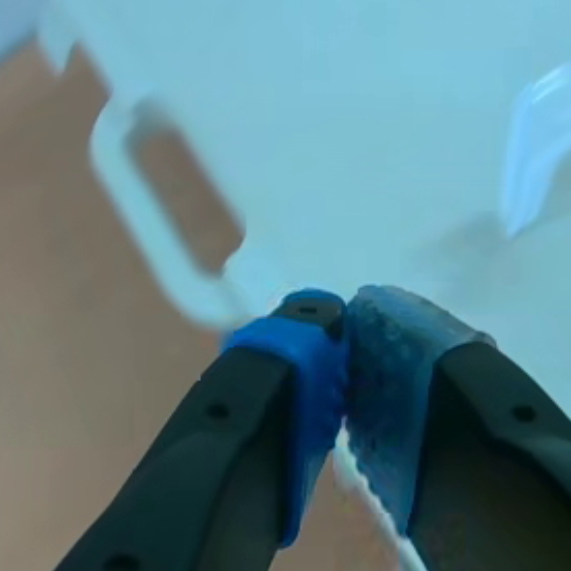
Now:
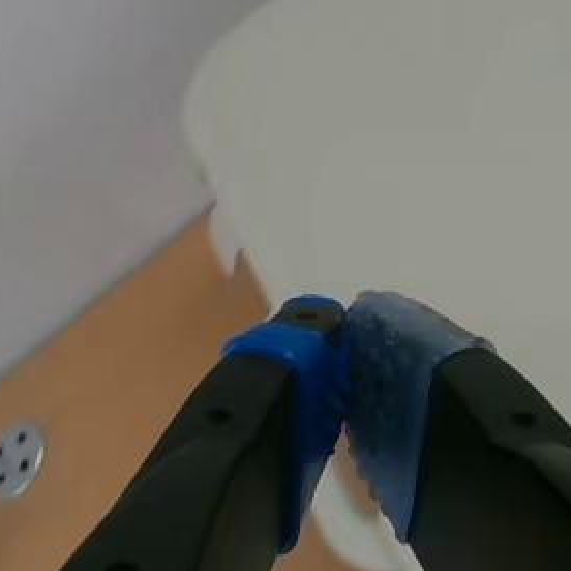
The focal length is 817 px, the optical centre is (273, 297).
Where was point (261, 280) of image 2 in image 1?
[102, 66]
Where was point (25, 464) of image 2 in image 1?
out of view
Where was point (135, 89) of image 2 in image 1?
out of view
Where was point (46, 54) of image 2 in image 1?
out of view
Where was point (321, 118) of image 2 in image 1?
out of view
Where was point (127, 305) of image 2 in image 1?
out of view
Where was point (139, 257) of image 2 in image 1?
out of view
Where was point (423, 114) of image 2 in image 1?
out of view
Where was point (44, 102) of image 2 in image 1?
out of view
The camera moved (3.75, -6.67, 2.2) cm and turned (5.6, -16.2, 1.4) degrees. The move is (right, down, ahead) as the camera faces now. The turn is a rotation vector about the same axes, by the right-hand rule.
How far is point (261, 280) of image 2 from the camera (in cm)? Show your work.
In image 1: (102, 66)
Lens distortion: small
Without the rotation = (102, 66) rotated by (-5.6, 16.2, -1.4) degrees = (332, 155)
Disparity in y = 155 - 280 = -125 px
Pixels from centre = 155 - 297 = -142 px
Depth = (focal length · move down - pixels from centre · move ahead) / disparity = (817 · (-6.67) - (-142) · 2.2) / (-125) = (-5449.39 - (-312.4)) / (-125) = -5136.99 / (-125) = 41.1 cm
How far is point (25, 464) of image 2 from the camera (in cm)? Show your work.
In image 1: out of view, so can't triangulate
Estimated depth ≈ 77.4 cm
